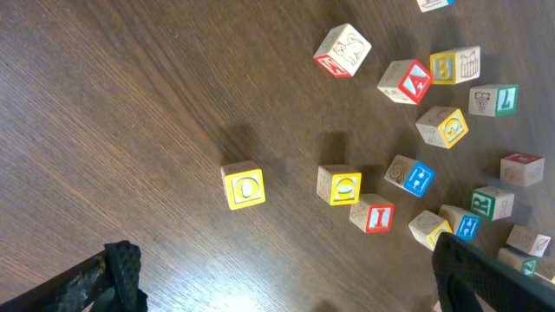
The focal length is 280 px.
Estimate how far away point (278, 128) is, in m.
0.260
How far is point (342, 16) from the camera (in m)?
0.254
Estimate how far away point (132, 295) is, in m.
0.084
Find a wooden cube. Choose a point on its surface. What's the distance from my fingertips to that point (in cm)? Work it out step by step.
Where the fingertips would meet: at (274, 256), depth ≈ 9.5 cm
Wooden cube: at (343, 48), depth ≈ 22.8 cm
Forward = object depth - fingertip depth = 22.8 - 9.5 = 13.3 cm
Right of the fingertips ≈ 5.5 cm
Down from the fingertips ≈ -12.1 cm
Distance = √(forward² + right² + down²) = √(13.3² + 5.5² + (-12.1)²) = 18.8 cm
